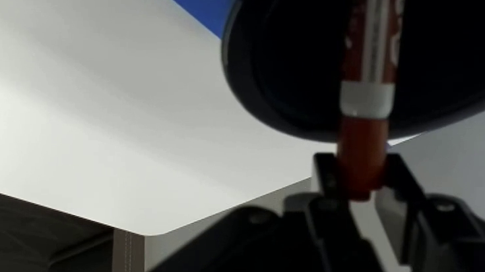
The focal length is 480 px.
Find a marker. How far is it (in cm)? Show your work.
Position in the image: (373, 59)
Endpoints: (344, 58), (398, 64)
Apparent size = sqrt((398 - 344)^2 + (64 - 58)^2) = 54 px
True size ≈ 1.7 cm
Distance = focal length * true size / apparent size = 480 * 1.7 / 54 = 15.1 cm
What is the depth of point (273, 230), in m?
0.116
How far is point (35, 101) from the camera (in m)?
0.275
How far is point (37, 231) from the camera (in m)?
2.130
